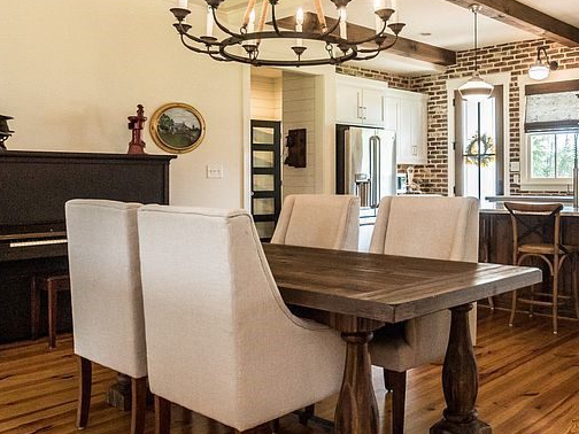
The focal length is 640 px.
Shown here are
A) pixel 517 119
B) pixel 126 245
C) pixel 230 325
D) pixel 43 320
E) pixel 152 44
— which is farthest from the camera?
pixel 517 119

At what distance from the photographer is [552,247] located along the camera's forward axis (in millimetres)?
4329

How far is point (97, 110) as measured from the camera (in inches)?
200

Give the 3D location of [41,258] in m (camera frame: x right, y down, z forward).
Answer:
(-1.59, 0.26, 4.46)

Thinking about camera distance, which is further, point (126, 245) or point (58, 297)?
point (58, 297)

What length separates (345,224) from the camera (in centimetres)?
347

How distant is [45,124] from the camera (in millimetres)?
4861

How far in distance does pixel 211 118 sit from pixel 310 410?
3374 millimetres

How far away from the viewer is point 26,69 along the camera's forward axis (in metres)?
4.74

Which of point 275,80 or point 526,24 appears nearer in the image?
point 526,24

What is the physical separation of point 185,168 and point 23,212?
1.49 metres

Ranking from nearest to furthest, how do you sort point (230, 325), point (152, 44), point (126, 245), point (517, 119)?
point (230, 325) → point (126, 245) → point (152, 44) → point (517, 119)

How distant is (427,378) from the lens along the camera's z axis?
134 inches

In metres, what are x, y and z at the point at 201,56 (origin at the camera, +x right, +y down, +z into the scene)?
(-0.75, -1.41, 5.63)

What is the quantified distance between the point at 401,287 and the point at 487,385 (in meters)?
1.43

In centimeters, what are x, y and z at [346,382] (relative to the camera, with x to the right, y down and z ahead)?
(19, 54, 213)

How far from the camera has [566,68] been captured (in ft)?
22.5

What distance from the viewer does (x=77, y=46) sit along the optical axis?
4970 millimetres

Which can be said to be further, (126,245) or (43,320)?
(43,320)

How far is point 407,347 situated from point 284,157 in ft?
16.7

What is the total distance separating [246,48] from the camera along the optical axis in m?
2.87

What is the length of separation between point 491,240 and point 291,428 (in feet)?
9.31

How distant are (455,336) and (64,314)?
3.03 metres
